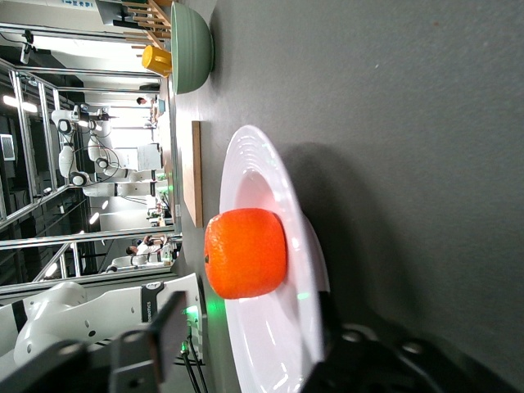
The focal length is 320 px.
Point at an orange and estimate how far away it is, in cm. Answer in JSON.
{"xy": [246, 252], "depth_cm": 21.3}
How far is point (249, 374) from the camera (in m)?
0.249
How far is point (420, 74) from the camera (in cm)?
11.6
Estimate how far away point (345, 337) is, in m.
0.114
